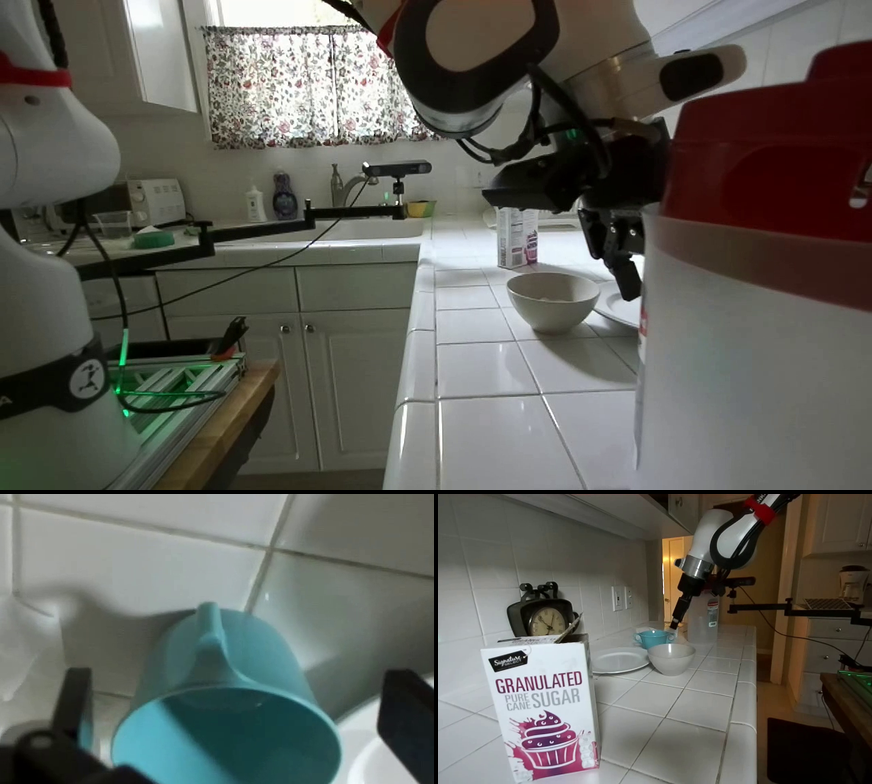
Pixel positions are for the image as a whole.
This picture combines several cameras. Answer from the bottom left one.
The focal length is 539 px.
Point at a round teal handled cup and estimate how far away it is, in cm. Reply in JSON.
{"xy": [227, 717], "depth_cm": 28.0}
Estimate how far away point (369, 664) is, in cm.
27.0
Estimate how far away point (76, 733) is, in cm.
12.4
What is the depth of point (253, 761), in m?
0.264
